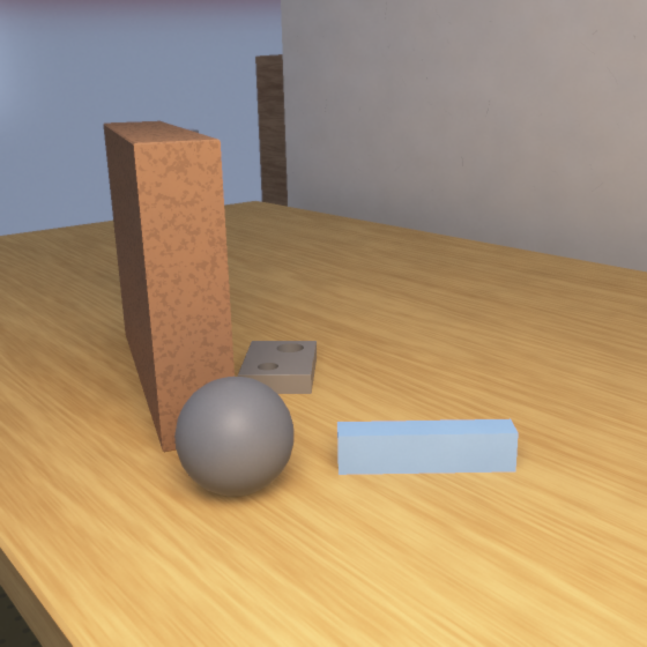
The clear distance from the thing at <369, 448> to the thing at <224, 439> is 0.023 metres.
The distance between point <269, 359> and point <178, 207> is 0.157 metres.
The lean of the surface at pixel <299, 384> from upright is 0°.
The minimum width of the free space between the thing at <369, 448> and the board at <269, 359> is 0.089 metres.
